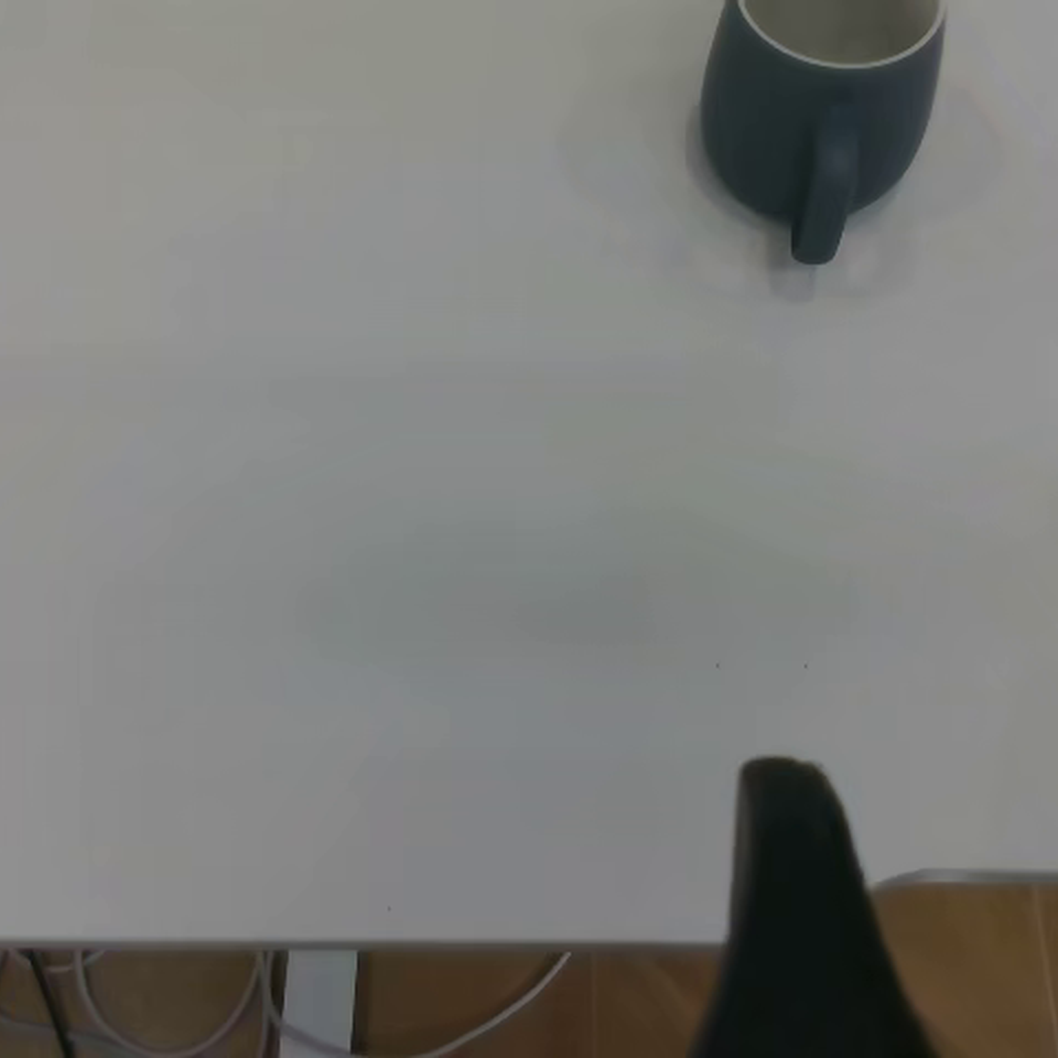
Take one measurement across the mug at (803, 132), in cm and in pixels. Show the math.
True size ≈ 8.5 cm
Endpoints: (702, 132), (922, 132)
Size in the image = 922 − 702 = 220 px
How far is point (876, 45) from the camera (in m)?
0.525
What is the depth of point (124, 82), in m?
0.580
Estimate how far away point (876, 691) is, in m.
0.464
